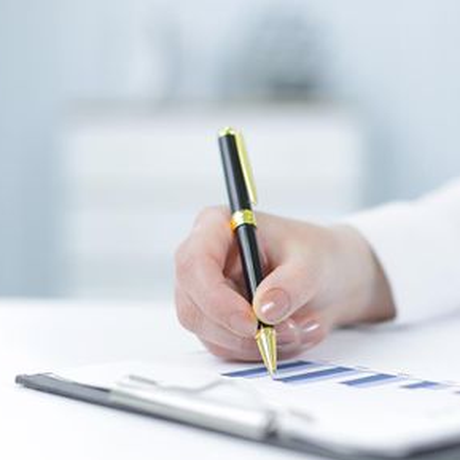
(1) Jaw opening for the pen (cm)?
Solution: 1.2
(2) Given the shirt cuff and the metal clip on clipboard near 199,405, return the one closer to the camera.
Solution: metal clip on clipboard
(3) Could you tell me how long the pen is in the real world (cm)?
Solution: 13.9
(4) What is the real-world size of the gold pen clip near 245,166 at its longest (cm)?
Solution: 4.3
